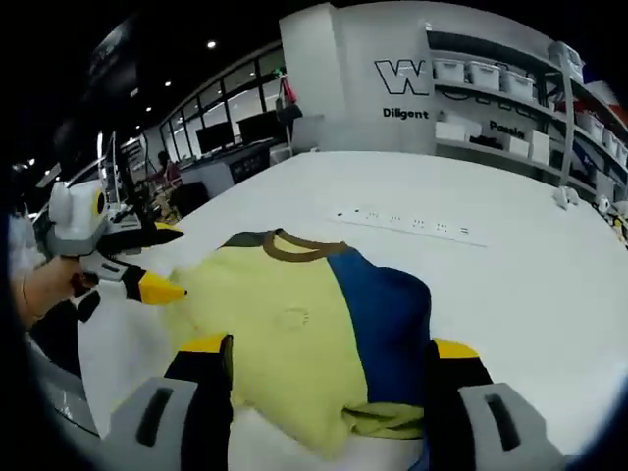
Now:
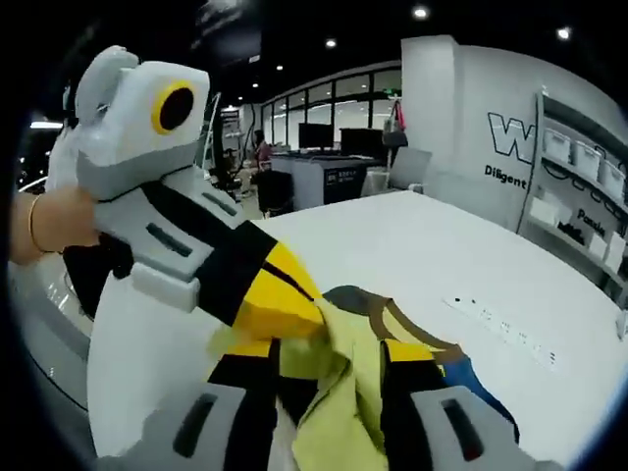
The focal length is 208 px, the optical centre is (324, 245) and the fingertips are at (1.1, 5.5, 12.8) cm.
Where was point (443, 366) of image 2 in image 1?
[326, 258]
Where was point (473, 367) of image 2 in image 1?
[362, 254]
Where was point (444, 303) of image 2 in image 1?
[328, 219]
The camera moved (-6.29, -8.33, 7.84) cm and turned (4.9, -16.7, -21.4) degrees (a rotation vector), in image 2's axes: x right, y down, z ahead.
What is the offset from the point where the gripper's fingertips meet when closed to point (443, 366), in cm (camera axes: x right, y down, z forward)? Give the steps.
Same point in image 1: (326, 258)
Lens distortion: too large to triangulate
Estimated depth ≈ 18.0 cm
Right of the camera ≈ 13.6 cm
Down from the camera ≈ 13.9 cm
From the fingertips = (right, down, depth) - fingertips = (13.6, 13.9, 18.0) - (1.1, 5.5, 12.8) = (12.5, 8.4, 5.2) cm
Between the fingers? no
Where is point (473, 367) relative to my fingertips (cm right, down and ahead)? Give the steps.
Same point in image 1: (362, 254)
Lens distortion: too large to triangulate
Estimated depth ≈ 17.4 cm
Right of the camera ≈ 18.4 cm
Down from the camera ≈ 15.1 cm
From the fingertips = (right, down, depth) - fingertips = (18.4, 15.1, 17.4) - (1.1, 5.5, 12.8) = (17.3, 9.6, 4.6) cm
Between the fingers? no
